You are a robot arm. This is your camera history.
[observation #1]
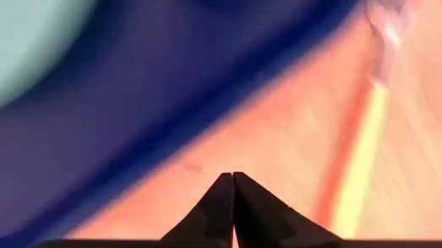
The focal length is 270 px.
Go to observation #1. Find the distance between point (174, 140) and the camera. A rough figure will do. About 17 centimetres from the camera.
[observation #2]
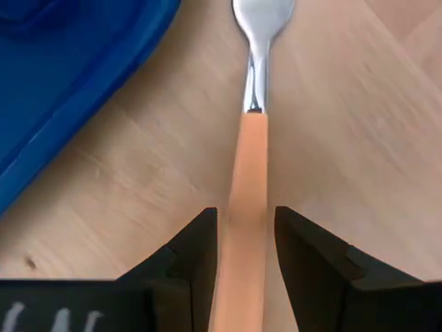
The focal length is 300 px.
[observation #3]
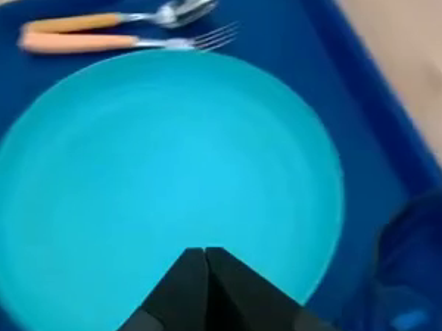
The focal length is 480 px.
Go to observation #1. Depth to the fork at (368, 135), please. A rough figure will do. The fork at (368, 135) sits about 18 centimetres away.
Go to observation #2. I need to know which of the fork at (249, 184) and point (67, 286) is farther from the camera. It would be the fork at (249, 184).
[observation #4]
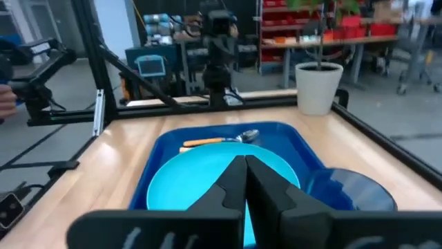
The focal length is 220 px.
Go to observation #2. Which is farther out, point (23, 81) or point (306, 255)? Point (23, 81) is more distant.
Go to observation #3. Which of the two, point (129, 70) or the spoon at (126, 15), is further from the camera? That's the spoon at (126, 15).
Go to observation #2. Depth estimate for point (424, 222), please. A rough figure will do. 11 centimetres from the camera.
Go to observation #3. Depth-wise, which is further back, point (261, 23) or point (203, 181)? Farther: point (261, 23)
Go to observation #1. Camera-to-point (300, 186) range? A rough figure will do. Somewhere near 18 centimetres.
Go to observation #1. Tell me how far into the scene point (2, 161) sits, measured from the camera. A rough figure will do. 17 centimetres.
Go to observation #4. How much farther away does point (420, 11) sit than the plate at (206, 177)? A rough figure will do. Looks like 242 centimetres.
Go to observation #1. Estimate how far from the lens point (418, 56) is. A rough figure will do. Roughly 17 centimetres from the viewpoint.
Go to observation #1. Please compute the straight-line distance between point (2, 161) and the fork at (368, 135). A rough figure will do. About 23 centimetres apart.
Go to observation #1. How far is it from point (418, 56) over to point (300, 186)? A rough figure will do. Roughly 11 centimetres in a straight line.
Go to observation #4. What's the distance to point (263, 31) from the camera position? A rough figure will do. Roughly 401 centimetres from the viewpoint.
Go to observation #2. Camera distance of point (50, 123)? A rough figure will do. Estimated at 12 centimetres.
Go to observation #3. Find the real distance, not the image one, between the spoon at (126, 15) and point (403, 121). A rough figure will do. Estimated: 26 centimetres.
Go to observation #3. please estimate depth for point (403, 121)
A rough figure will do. Point (403, 121) sits about 37 centimetres away.
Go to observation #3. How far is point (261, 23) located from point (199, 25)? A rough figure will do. Approximately 6 centimetres.
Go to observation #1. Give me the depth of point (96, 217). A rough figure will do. About 18 centimetres.
